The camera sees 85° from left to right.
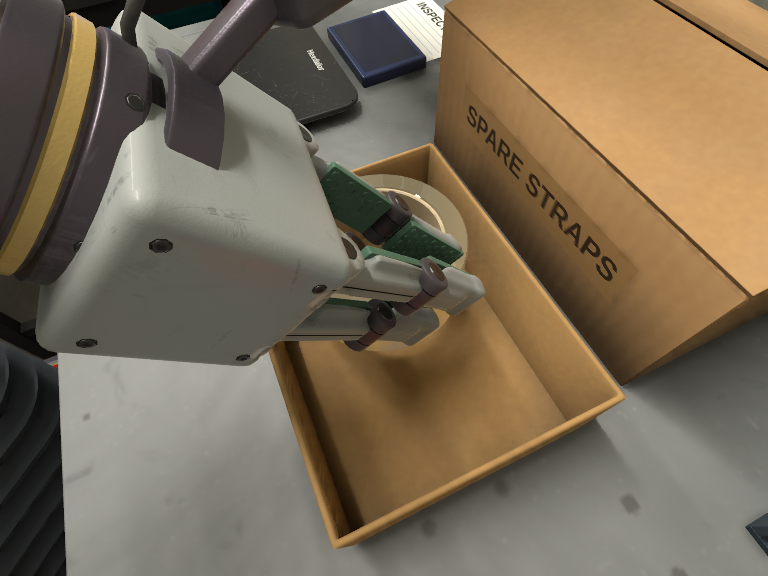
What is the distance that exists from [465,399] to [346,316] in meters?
0.135

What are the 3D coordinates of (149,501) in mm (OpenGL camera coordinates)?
(-139, -126, -246)

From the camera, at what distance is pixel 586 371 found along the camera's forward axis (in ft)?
0.710

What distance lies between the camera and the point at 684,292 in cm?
19.8

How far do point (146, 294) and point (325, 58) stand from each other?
426 mm

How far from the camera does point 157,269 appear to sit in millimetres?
88

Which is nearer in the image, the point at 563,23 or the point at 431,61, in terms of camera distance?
the point at 563,23

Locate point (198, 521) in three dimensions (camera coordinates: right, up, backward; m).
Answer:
(-0.107, -0.134, -0.240)

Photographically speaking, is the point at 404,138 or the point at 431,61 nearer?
the point at 404,138

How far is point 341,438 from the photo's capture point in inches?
10.14

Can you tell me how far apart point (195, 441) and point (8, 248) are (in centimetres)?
21.3

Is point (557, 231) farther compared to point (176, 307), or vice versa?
point (557, 231)

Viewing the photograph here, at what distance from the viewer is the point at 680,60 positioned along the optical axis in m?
0.222

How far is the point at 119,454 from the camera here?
261mm

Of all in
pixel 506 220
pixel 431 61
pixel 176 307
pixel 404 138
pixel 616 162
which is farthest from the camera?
pixel 431 61

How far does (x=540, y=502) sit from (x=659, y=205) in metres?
0.171

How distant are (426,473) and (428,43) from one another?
45.2cm

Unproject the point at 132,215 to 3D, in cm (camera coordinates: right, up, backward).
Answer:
(-4.6, 1.3, -7.6)

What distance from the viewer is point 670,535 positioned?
0.748 feet

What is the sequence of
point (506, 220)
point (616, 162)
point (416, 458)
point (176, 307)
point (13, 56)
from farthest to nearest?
point (506, 220) → point (416, 458) → point (616, 162) → point (176, 307) → point (13, 56)

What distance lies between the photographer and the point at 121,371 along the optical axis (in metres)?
0.289

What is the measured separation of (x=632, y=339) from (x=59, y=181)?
269 mm

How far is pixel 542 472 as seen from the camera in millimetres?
246
